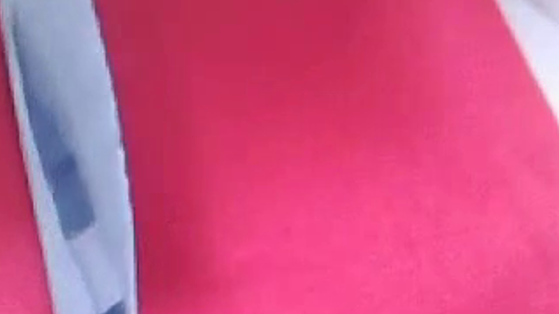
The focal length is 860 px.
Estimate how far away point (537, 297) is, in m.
0.14
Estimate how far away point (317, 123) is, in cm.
14.7
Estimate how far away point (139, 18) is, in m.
0.15
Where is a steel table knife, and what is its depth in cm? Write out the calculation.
Position in the image: (65, 141)
Endpoints: (23, 160), (122, 142)
Span in pixels = √((122 - 23)² + (160 - 142)²) = 101 px
Physical span ≈ 1.6 cm
Distance = focal length × physical span / span in pixels = 860 × 1.6 / 101 = 13.6 cm
